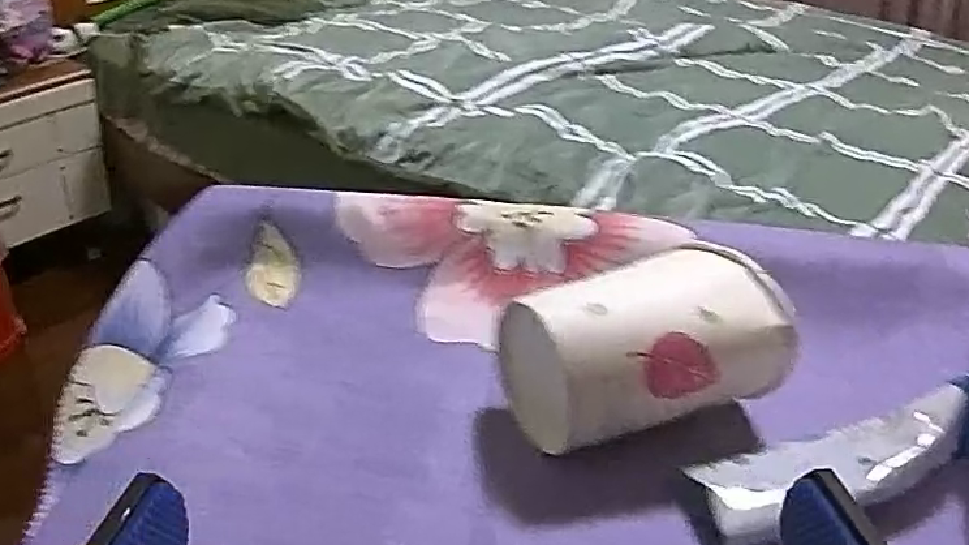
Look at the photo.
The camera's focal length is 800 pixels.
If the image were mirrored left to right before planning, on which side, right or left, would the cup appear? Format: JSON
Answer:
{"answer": "left"}
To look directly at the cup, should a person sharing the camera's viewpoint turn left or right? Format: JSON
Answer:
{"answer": "right"}
